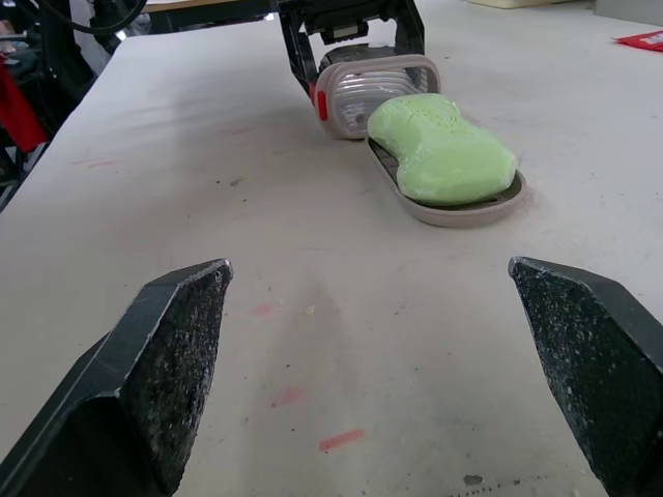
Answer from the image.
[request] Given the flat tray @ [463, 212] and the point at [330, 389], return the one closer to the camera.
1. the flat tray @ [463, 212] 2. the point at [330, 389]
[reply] 2. the point at [330, 389]
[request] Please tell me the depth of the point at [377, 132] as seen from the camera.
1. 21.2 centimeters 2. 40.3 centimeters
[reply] 1. 21.2 centimeters
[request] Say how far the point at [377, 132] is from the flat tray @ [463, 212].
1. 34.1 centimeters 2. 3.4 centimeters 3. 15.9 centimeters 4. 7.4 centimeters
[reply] 4. 7.4 centimeters
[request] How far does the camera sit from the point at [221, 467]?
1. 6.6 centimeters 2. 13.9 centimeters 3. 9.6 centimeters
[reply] 3. 9.6 centimeters
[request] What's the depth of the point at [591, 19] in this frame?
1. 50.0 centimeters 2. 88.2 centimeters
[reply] 1. 50.0 centimeters
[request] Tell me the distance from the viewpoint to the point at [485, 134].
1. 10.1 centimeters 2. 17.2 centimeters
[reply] 2. 17.2 centimeters
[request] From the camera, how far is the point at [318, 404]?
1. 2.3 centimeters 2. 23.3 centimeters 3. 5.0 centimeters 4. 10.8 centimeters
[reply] 4. 10.8 centimeters
